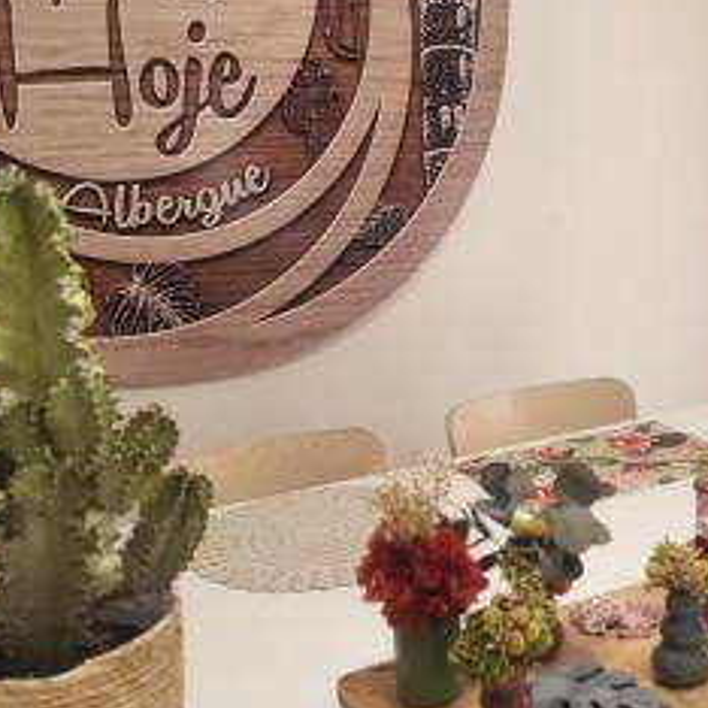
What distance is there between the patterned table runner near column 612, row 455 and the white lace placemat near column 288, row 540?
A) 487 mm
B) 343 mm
A) 487 mm

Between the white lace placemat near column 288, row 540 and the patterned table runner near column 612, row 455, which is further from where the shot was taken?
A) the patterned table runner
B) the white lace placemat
A) the patterned table runner

